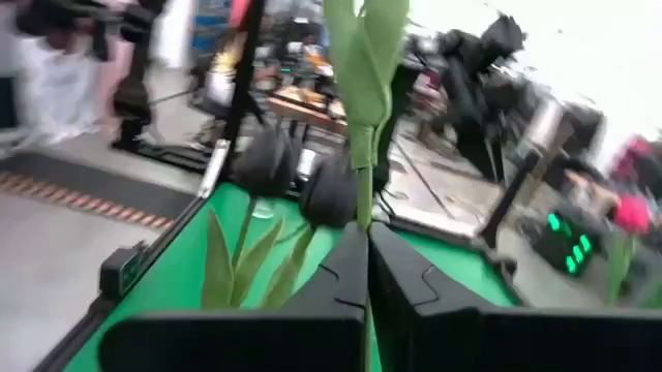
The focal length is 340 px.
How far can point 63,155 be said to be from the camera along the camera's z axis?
2.373 meters

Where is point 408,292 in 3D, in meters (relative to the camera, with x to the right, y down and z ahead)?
(0.015, 0.022, 0.066)

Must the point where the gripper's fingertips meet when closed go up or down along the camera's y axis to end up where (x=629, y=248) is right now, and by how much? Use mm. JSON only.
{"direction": "down", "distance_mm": 76}

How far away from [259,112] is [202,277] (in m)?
0.412

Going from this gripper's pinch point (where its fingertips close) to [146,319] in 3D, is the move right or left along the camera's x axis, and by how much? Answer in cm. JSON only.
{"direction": "left", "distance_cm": 3.0}

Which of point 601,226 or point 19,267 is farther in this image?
point 601,226

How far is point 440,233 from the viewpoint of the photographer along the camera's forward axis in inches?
37.46

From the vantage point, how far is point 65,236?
165.5 cm

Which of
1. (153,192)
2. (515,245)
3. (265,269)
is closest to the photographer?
(265,269)

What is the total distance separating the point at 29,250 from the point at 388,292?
1.992m

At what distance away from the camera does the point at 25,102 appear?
2.297 metres

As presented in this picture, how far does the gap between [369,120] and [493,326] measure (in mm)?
76

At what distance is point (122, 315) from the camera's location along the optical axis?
16.65 inches

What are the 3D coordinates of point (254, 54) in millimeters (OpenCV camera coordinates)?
(-166, -284, 746)

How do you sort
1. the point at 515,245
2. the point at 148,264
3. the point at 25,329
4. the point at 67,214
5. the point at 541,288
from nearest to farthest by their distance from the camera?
the point at 148,264, the point at 25,329, the point at 67,214, the point at 541,288, the point at 515,245

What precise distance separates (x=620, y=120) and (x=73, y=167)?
17.404 feet

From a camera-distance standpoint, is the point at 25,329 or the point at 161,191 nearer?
the point at 25,329

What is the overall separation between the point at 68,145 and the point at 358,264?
317.4cm

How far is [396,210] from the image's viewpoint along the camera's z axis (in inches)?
39.15

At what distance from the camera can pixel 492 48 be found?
468 mm

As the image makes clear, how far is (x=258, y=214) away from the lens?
740 millimetres

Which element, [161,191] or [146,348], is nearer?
[146,348]

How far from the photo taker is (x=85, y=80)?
274.1 centimetres

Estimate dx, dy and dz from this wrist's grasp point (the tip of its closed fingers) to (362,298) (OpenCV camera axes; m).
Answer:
(-0.004, 0.003, -0.047)

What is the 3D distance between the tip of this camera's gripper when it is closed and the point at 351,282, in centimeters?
4.2

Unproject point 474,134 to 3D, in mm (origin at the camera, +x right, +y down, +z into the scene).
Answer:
(207, -67, 480)

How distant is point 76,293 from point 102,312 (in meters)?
1.261
